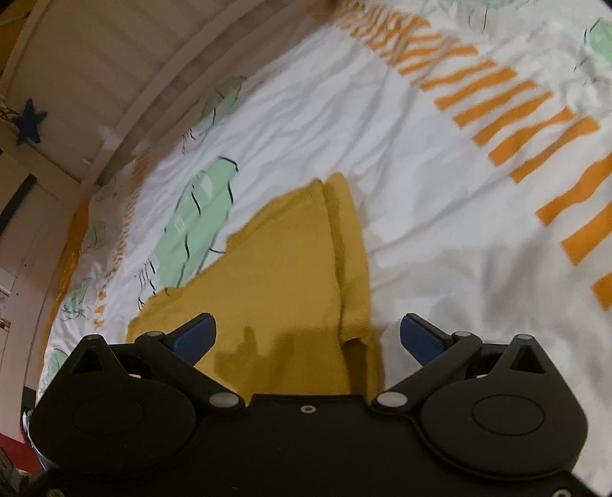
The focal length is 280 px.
the cloth at (x=283, y=275) distance from viewpoint	9 inches.
the cloth at (x=283, y=275) ↔ the bed rail at (x=126, y=107) distance	47 inches.
greater camera distance (the spot at pixel (x=397, y=12), the bed rail at (x=126, y=107))	The bed rail at (x=126, y=107).
further back: the spot at pixel (x=214, y=300) or the spot at pixel (x=202, y=328)	The spot at pixel (x=214, y=300).
distance from the spot at pixel (x=397, y=12) to the spot at pixel (x=503, y=173)	15 inches.
the spot at pixel (x=503, y=173) range from camera	6 inches.
